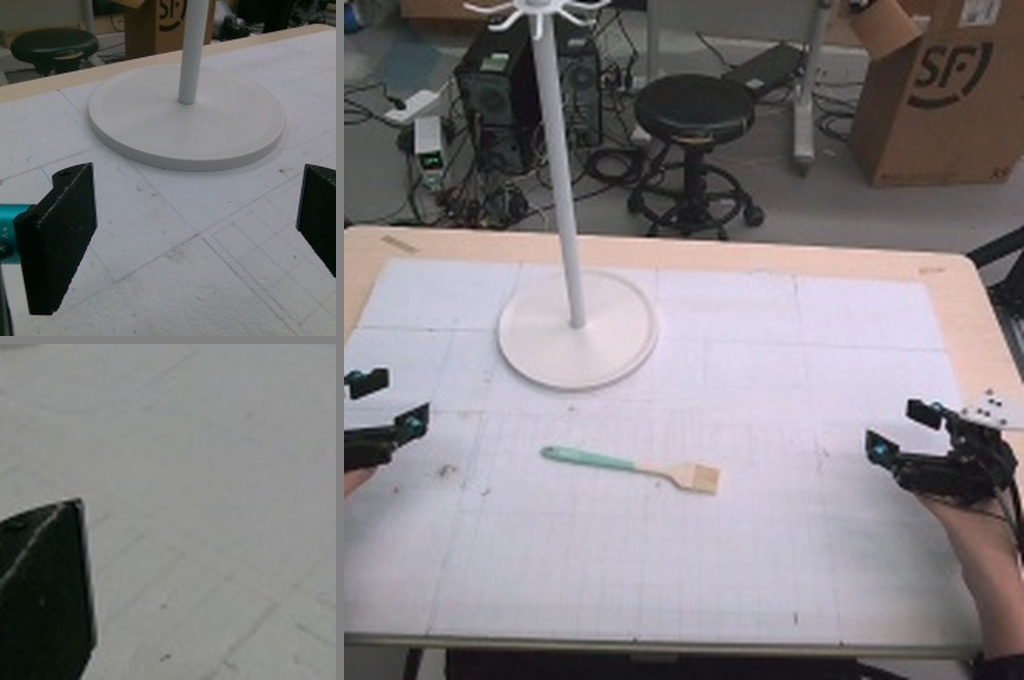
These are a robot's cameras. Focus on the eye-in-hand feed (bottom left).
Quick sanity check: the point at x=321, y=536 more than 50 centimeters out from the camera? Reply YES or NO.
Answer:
NO
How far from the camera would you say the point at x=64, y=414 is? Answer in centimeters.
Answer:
I'd say 31.1 centimeters.
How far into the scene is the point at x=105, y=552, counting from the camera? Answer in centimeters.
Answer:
About 23.4 centimeters from the camera.
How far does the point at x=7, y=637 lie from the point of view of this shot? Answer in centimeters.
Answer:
The point at x=7, y=637 sits about 7.9 centimeters away.
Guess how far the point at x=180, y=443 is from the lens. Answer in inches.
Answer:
The camera is 10.7 inches from the point at x=180, y=443.
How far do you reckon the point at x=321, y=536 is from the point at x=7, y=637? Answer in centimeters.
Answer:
14.9 centimeters
